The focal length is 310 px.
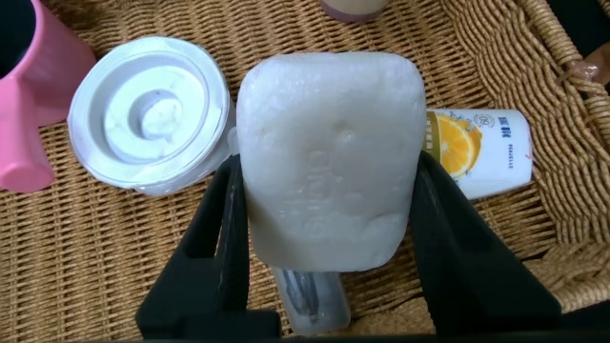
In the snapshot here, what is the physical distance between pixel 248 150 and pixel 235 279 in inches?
1.63

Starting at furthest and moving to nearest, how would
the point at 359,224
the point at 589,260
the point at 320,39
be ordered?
1. the point at 320,39
2. the point at 589,260
3. the point at 359,224

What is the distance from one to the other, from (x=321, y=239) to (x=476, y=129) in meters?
0.12

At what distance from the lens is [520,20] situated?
175 mm

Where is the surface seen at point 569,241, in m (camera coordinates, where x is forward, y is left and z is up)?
(0.176, -0.156, -0.041)

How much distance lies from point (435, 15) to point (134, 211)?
268 mm

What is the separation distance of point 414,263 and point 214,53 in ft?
0.69

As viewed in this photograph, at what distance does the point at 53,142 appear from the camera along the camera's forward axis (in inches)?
9.23

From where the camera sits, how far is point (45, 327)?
20.0cm

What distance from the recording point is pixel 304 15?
0.25 meters

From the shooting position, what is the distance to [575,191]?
169 millimetres

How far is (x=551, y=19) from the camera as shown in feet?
0.53

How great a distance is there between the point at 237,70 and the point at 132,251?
0.15m

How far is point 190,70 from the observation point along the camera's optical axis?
0.20 meters

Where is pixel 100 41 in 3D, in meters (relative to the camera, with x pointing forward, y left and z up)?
(0.253, 0.165, 0.107)

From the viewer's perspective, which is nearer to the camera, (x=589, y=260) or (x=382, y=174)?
(x=382, y=174)

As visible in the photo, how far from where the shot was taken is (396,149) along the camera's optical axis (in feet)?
0.34

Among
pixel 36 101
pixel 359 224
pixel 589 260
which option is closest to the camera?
pixel 359 224

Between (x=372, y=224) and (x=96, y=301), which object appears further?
(x=96, y=301)

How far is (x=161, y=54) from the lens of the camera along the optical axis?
0.666ft

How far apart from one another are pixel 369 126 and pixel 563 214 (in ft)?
0.53

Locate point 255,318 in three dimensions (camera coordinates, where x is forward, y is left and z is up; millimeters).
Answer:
(66, 9, -32)

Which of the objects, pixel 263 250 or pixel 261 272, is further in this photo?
pixel 261 272
